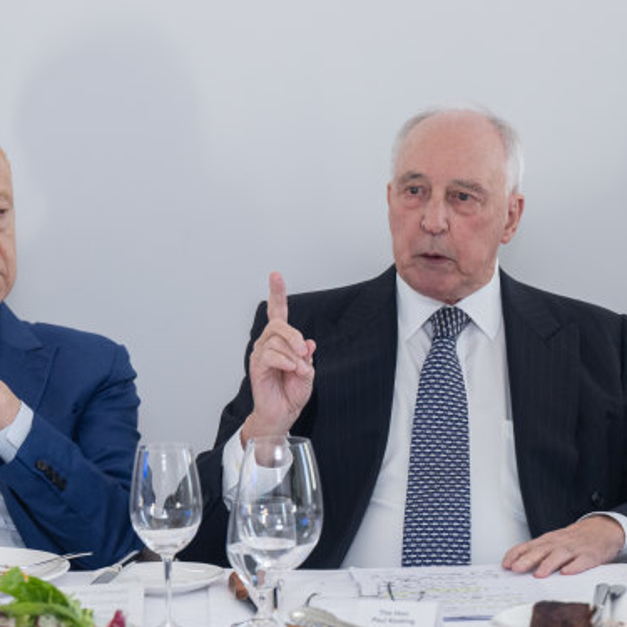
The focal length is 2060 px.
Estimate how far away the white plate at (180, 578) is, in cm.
198.5
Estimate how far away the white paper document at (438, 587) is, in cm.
194.8
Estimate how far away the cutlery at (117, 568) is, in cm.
198.6
